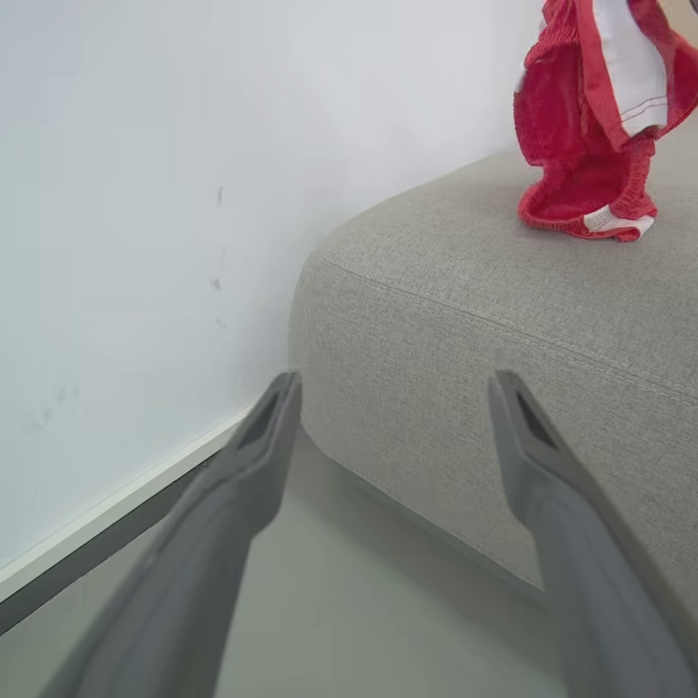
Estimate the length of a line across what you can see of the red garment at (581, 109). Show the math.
True size ≈ 10.3 cm
Edge pixels: (516, 88), (662, 136)
Size in pixels = √((662 - 516)² + (136 - 88)²) = 154 px
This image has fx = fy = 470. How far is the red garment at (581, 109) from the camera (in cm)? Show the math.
Depth = focal length · true size / size in pixels = 470 · 10.3 / 154 = 31.4 cm
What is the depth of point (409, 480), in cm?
43.0
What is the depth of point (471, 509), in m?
0.395
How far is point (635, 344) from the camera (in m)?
0.301
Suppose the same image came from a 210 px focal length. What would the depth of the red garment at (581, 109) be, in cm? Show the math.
Depth = focal length · true size / size in pixels = 210 · 10.3 / 154 = 14.0 cm
